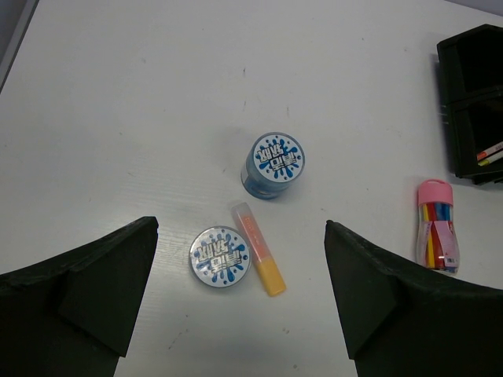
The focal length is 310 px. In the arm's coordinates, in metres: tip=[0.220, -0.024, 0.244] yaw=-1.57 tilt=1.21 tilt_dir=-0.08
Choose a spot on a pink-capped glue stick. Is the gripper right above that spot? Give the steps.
Pink-capped glue stick: at (244, 217)
Spot straight below the gripper: (211, 259)
Gap right in the image: about 0.042 m
Gap up in the image: about 0.057 m
Image right, in the arm's axes = (cos(yaw), sin(yaw)) = (cos(-1.57), sin(-1.57)) = (0.001, -1.000)
Image up, in the arm's axes = (-sin(yaw), cos(yaw)) = (1.000, 0.001)
Move = gap right * image right + gap up * image up = 0.042 * (0.001, -1.000) + 0.057 * (1.000, 0.001) = (0.057, -0.042) m
Goal = tip + move = (0.220, -0.024) + (0.057, -0.042) = (0.277, -0.066) m
Length of the move = sqrt(0.057^2 + (-0.042)^2) = 0.071 m
Lined up (within 0.02 m)? 0.071 >= 0.02, so no
